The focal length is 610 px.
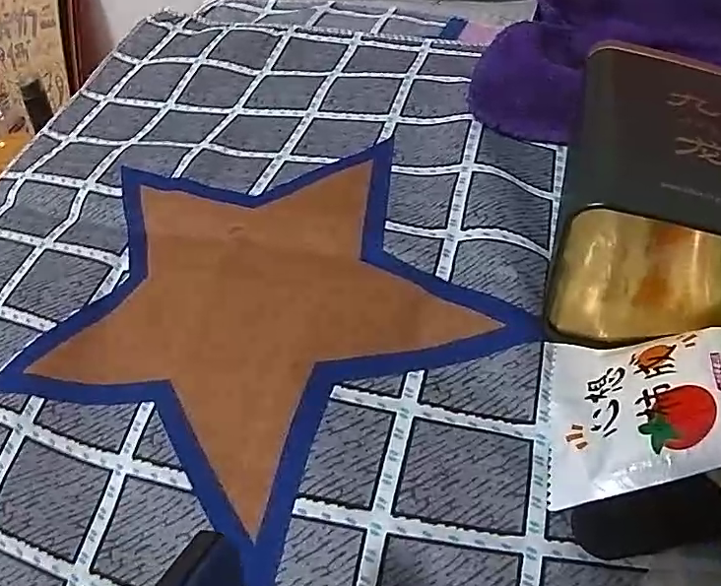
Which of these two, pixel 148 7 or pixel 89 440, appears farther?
pixel 148 7

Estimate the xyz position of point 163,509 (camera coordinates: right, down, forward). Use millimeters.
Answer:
(-61, 62, 167)

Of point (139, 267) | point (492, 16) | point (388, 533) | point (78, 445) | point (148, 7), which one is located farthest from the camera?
point (148, 7)

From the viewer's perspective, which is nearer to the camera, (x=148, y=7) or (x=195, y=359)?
(x=195, y=359)

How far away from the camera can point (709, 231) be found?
0.145 metres

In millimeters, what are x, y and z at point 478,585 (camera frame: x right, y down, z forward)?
(29, 77, 144)

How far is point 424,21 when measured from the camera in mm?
364

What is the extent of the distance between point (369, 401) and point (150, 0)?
2.113 ft

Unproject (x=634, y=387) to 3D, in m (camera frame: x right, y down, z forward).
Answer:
(0.080, 0.027, 0.164)

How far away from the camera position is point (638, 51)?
219 millimetres

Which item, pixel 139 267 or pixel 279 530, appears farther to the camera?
pixel 139 267

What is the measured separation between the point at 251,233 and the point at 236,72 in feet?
0.471

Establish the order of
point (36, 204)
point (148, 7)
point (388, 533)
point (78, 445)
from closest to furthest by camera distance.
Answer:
point (388, 533), point (78, 445), point (36, 204), point (148, 7)

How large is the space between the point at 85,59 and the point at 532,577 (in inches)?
31.50

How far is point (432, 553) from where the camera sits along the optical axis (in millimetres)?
151

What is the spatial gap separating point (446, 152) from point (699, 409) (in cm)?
16.6

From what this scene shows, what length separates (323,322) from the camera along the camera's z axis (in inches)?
8.20

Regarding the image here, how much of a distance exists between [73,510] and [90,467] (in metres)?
0.016

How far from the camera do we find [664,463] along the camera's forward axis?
13.8cm

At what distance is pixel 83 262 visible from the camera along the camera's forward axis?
0.235m

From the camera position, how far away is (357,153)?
0.274m

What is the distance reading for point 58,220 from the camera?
0.252m

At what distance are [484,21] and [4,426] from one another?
1.166ft
